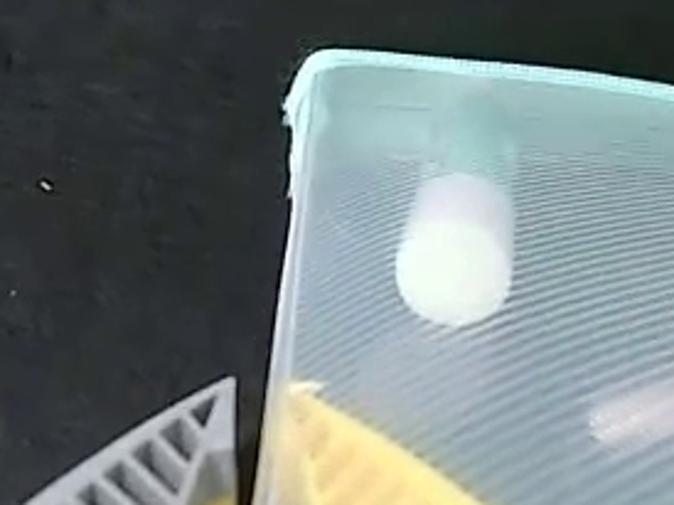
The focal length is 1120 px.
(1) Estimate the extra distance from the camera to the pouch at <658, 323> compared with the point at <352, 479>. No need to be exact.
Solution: Roughly 9 cm.
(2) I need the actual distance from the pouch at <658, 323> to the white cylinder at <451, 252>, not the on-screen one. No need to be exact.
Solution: Roughly 4 cm.
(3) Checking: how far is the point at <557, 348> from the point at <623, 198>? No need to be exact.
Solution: Roughly 4 cm.
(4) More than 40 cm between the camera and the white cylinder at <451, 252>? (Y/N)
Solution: N.
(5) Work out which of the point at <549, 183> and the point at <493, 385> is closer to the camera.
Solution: The point at <493, 385>.
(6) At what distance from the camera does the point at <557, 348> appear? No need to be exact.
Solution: Roughly 20 cm.
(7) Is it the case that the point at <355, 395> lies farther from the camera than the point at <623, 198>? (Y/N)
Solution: N.
